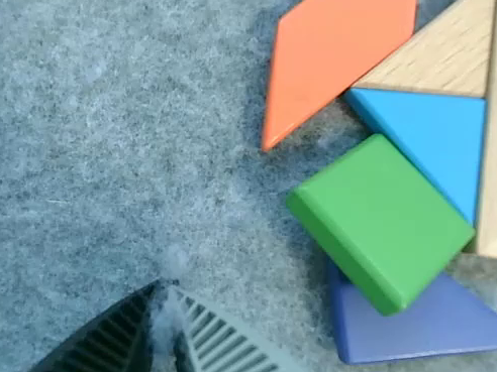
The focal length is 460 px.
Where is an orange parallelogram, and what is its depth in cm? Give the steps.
Position in the image: (340, 48)
Edge pixels: (294, 6), (355, 83)
Span in pixels = √((355 - 294)² + (83 - 6)²) = 98 px
Real span ≈ 2.6 cm
Depth = focal length × real span / span in pixels = 460 × 2.6 / 98 = 12.2 cm
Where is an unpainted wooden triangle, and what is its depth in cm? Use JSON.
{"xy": [441, 51], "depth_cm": 12.2}
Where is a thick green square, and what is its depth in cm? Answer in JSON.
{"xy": [381, 221], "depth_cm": 11.1}
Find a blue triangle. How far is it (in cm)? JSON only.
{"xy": [431, 133], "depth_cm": 12.0}
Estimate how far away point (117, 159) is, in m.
0.133
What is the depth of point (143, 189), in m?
0.132
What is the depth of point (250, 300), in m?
0.128
